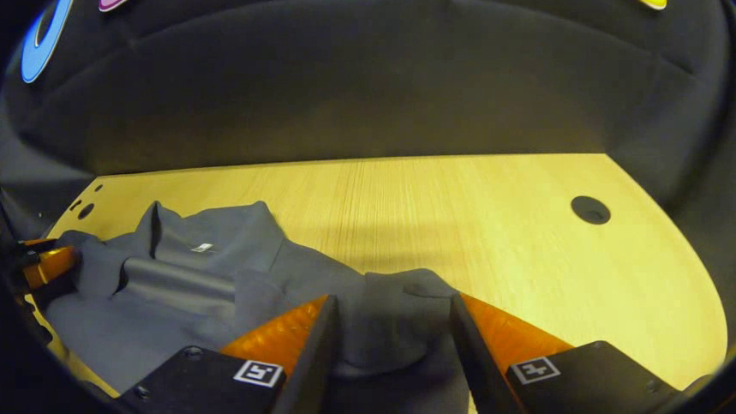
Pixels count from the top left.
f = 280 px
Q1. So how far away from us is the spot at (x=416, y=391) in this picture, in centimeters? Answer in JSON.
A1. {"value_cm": 13.1}

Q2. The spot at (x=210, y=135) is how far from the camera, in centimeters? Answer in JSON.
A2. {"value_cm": 32.0}

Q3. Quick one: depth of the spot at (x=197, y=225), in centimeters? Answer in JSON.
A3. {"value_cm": 27.8}

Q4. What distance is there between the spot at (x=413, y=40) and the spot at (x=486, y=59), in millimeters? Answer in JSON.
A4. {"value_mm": 79}

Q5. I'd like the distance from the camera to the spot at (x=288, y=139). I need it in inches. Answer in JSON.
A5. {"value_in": 13.1}

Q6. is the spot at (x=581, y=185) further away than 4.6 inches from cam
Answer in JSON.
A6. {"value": true}

